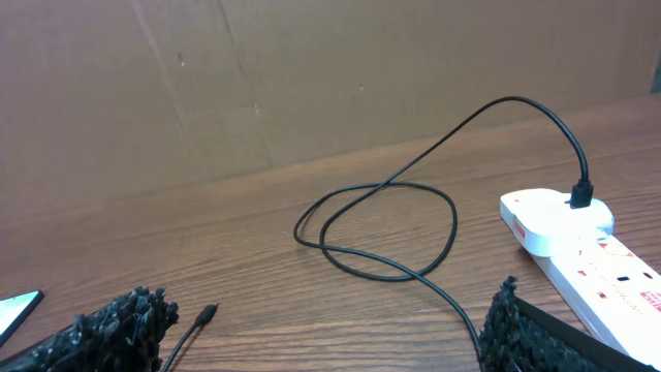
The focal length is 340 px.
(1) distance gripper fingertips→the white elongated power strip at (606, 283)? Tell me briefly.
Solution: Straight-line range from the fingertips to the white elongated power strip at (606, 283): 0.263 m.
